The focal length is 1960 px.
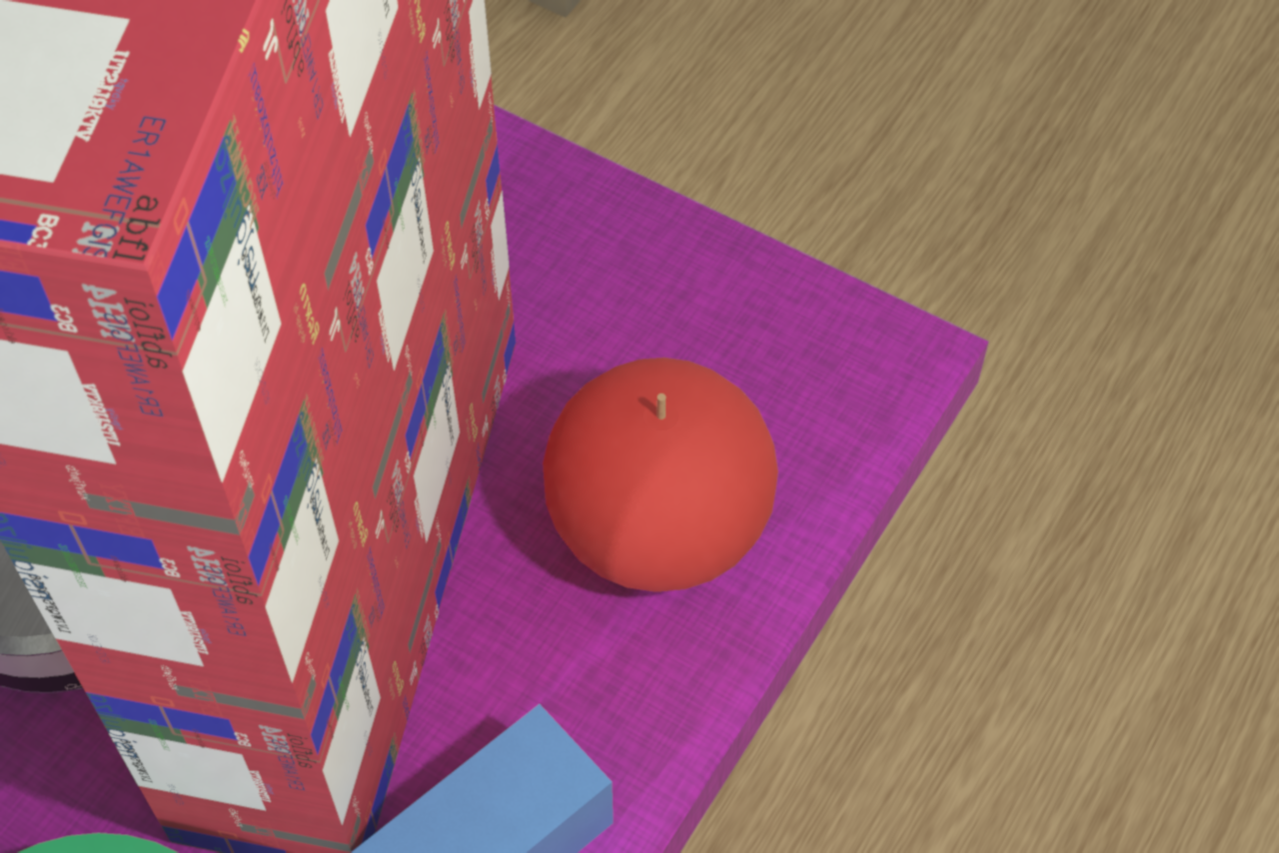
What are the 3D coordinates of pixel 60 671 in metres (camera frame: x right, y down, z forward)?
(-0.176, 0.074, 0.593)

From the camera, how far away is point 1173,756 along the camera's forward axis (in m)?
1.544

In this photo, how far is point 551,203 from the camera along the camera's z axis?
71.4 centimetres

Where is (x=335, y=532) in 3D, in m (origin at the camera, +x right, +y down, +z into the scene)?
(-0.074, 0.026, 0.477)

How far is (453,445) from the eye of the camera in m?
0.601

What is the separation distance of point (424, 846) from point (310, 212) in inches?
8.39

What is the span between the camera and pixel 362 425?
485 millimetres

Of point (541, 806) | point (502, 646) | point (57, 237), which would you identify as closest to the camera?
point (57, 237)

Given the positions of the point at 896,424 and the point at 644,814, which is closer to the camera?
the point at 644,814

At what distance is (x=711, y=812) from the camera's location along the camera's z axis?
1519 mm

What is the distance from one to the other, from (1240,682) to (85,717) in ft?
3.874

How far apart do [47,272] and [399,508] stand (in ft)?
0.716

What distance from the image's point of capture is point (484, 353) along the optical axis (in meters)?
0.625

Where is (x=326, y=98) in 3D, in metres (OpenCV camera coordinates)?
(-0.066, -0.069, 0.409)

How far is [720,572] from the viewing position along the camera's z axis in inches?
23.76

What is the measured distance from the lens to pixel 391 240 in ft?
1.584

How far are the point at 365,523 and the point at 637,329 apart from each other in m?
0.200

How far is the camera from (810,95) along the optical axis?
191.9 centimetres

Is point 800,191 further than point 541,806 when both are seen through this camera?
Yes

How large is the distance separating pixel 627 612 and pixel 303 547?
0.191 metres

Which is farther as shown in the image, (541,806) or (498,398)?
(498,398)

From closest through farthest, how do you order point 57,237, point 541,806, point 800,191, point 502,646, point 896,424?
point 57,237 < point 541,806 < point 502,646 < point 896,424 < point 800,191

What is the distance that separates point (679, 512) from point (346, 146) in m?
0.188
